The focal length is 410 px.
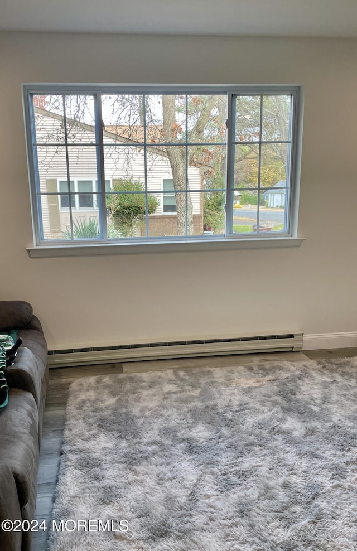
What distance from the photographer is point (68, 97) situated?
9.81 ft

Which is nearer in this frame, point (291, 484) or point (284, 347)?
point (291, 484)

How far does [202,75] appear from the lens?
3.00 meters

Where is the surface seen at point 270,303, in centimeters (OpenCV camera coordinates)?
(77, 24, 342)

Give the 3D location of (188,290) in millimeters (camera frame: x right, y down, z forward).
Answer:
(79, 124, 3299)

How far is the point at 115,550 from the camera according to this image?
5.08ft

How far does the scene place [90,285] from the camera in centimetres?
316

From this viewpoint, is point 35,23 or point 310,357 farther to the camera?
point 310,357

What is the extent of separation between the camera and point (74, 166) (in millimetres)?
3088

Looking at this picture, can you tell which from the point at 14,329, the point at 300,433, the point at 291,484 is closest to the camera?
the point at 291,484

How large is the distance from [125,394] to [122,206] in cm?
142

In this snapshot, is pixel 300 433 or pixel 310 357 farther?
pixel 310 357

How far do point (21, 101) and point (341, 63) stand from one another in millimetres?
2381

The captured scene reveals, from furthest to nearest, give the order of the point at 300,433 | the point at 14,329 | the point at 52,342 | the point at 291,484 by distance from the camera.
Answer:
the point at 52,342 > the point at 14,329 > the point at 300,433 > the point at 291,484

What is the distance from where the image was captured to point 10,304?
275 centimetres

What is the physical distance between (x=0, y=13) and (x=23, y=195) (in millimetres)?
1119

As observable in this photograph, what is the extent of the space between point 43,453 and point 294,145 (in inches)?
110

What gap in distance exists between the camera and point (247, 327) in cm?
343

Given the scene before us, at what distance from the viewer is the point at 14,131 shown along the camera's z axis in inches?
113

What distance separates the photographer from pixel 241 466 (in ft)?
6.59

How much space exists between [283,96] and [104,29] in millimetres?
1429

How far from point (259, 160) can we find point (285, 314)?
130 cm

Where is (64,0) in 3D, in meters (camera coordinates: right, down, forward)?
(-0.65, -1.58, 2.33)
